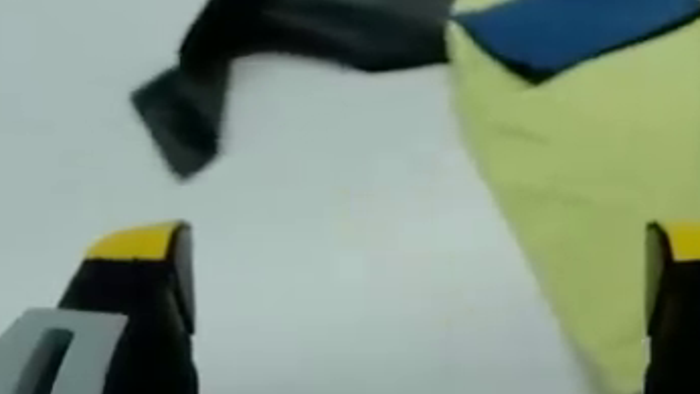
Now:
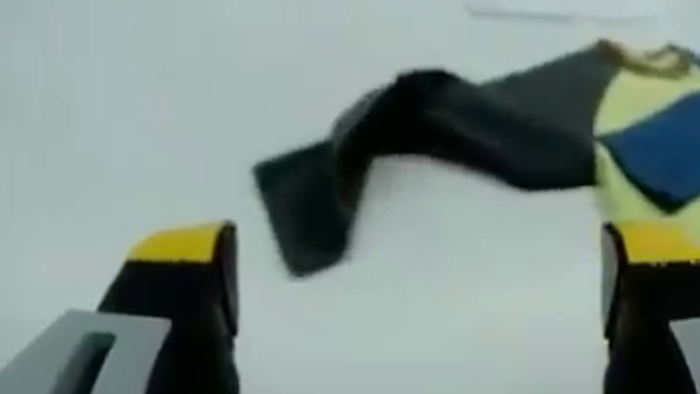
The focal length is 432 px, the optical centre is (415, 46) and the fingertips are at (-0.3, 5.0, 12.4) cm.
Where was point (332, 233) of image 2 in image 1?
[200, 135]
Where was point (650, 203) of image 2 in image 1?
[513, 74]
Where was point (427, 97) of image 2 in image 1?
out of view
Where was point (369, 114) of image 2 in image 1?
[200, 19]
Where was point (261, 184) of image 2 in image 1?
[140, 109]
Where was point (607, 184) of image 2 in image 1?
[461, 60]
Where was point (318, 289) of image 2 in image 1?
[197, 190]
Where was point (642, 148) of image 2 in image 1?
[504, 25]
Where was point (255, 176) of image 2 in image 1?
[133, 103]
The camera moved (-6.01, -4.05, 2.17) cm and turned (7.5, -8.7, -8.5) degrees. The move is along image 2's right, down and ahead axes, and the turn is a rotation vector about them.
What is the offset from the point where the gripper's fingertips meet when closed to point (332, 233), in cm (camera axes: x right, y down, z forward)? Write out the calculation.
Match in image 1: (200, 135)
Lens distortion: too large to triangulate
Depth by eye: about 21.9 cm
Right of the camera: about -4.6 cm
Down from the camera: about 10.3 cm
From the fingertips = (right, down, depth) - fingertips = (-4.6, 10.3, 21.9) - (-0.3, 5.0, 12.4) = (-4.3, 5.3, 9.5) cm
If I closed now, would that point be between the fingertips? no
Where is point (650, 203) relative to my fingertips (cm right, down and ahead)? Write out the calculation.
Match in image 1: (513, 74)
Lens distortion: too large to triangulate
Depth by eye: about 25.9 cm
Right of the camera: about 16.7 cm
Down from the camera: about 11.1 cm
From the fingertips = (right, down, depth) - fingertips = (16.7, 11.1, 25.9) - (-0.3, 5.0, 12.4) = (17.0, 6.1, 13.5) cm
If I closed now, would that point be between the fingertips? no
